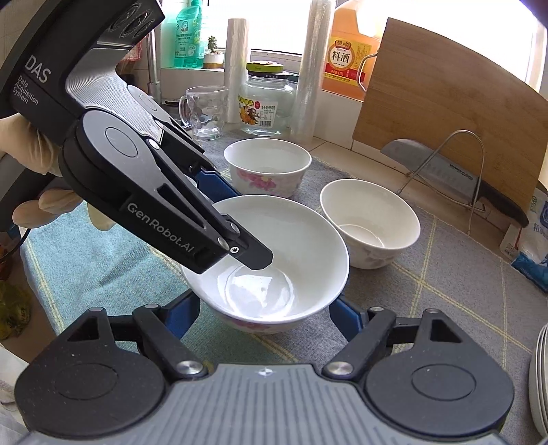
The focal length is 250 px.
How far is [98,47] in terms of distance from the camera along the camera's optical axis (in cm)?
7.2

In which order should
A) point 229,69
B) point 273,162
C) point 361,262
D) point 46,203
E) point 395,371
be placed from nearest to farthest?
point 395,371, point 46,203, point 361,262, point 273,162, point 229,69

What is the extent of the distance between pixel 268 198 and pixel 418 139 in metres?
0.318

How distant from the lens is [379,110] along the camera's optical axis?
35.6 cm

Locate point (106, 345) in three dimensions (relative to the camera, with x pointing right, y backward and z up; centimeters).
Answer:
(-4.5, -5.7, -3.2)

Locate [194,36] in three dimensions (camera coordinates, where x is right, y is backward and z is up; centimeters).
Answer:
(-21.2, -57.4, 59.7)

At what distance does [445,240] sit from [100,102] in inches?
16.06

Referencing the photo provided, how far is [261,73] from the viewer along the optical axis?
1.345 feet

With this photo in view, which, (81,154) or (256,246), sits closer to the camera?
(81,154)

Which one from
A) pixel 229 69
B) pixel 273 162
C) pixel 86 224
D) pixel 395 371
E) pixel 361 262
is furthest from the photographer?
pixel 229 69

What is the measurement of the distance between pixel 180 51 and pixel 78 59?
784mm

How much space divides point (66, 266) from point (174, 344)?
0.236m

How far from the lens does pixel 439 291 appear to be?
0.778 feet

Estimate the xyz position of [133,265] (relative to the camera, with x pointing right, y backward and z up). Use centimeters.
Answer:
(-12.9, -22.5, -3.1)

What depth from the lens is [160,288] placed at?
0.700ft

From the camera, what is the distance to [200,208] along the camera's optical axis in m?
0.109

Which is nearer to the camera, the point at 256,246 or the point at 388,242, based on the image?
the point at 256,246

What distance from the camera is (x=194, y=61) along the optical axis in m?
0.629

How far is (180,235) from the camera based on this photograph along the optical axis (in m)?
0.093

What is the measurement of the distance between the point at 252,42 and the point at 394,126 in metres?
0.552

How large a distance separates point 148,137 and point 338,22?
49.3cm

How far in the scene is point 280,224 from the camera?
0.607 ft
